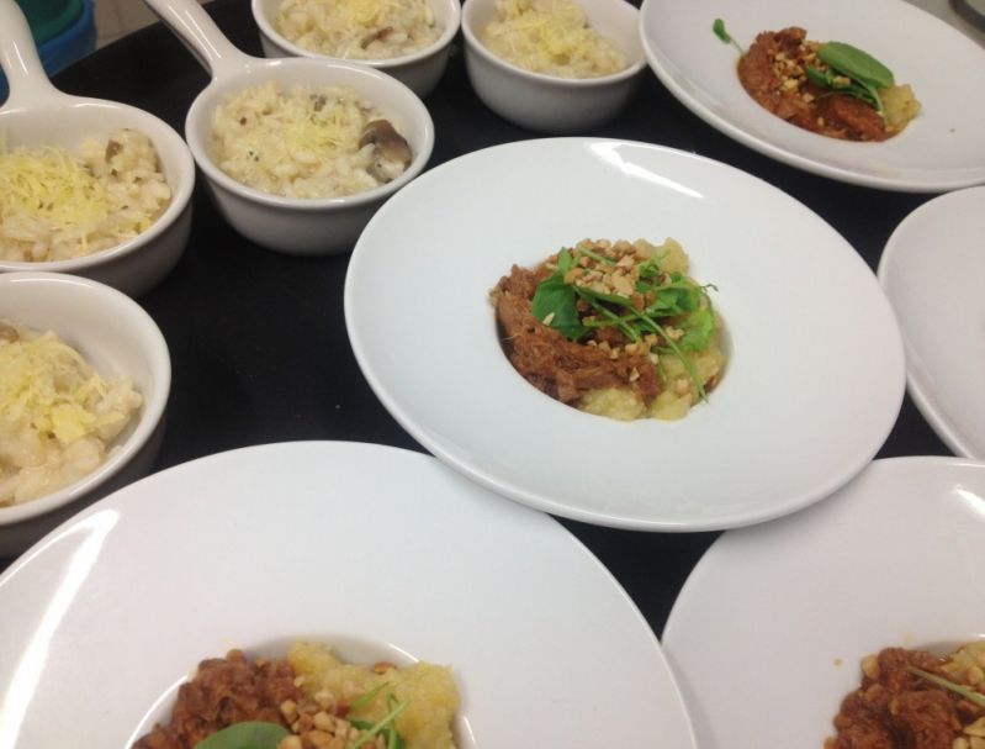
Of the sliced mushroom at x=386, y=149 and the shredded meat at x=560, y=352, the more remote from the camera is the sliced mushroom.
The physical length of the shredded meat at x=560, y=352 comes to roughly 0.09 m.
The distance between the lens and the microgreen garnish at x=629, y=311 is 0.56 m.
